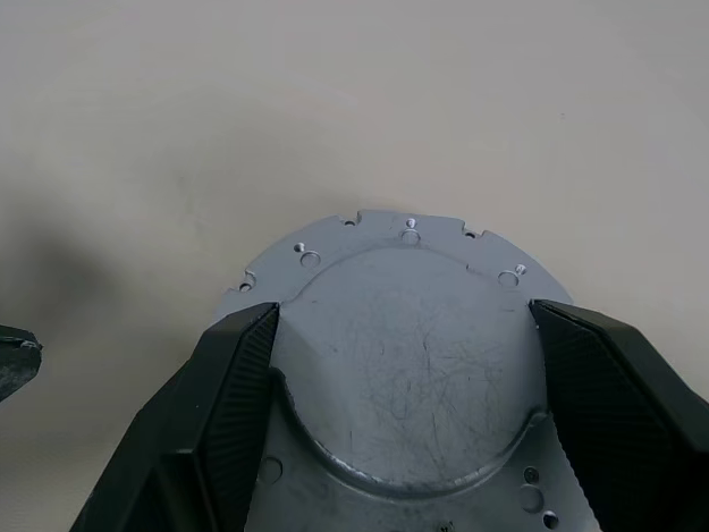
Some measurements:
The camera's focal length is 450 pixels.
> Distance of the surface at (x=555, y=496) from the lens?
The surface at (x=555, y=496) sits about 8.0cm away.
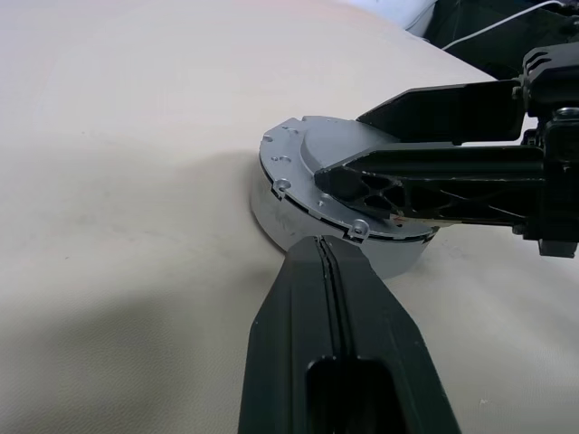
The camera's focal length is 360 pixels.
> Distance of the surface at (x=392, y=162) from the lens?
The surface at (x=392, y=162) sits about 11.5cm away.
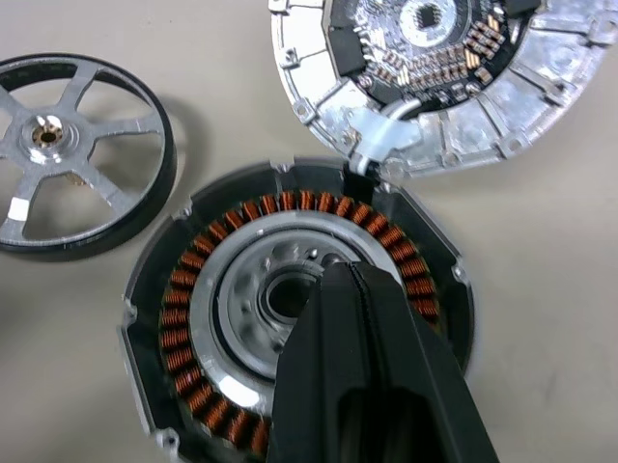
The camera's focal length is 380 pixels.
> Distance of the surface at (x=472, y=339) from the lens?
The surface at (x=472, y=339) sits about 9.6cm away.
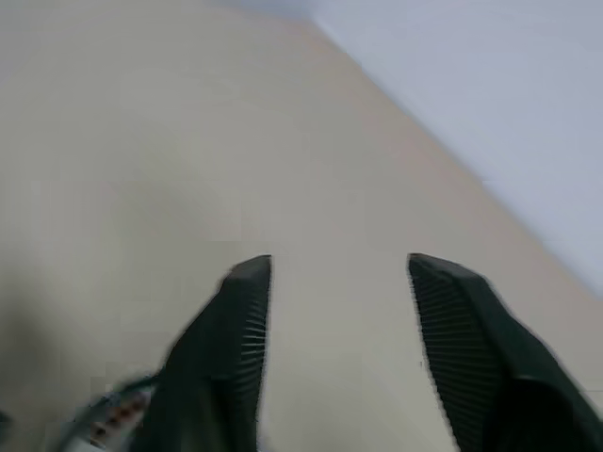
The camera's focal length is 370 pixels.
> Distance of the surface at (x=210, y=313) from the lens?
The surface at (x=210, y=313) sits about 7.1cm away.
